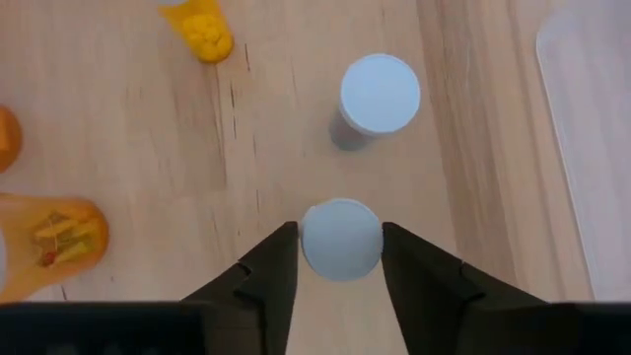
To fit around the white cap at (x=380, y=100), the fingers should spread 2.5cm.
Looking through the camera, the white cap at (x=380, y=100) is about 10.3cm away.
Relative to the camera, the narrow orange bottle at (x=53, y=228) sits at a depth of 13.1cm.
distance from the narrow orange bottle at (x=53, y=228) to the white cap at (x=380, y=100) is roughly 13.9cm
